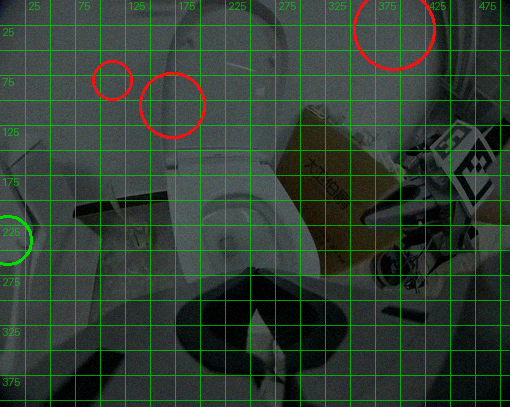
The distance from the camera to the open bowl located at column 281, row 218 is sixteen inches.
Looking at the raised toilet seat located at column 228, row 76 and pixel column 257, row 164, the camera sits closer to the raised toilet seat located at column 228, row 76.
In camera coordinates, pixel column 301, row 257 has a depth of fourteen inches.
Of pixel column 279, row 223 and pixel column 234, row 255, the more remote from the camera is pixel column 234, row 255.
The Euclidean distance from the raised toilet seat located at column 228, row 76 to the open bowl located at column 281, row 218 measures eighteen inches.
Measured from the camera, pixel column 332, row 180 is twenty-six inches away.
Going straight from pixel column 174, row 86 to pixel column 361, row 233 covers thirty-five inches.
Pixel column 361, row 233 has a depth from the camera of twenty-two inches.
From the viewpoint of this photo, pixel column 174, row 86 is eleven inches away.
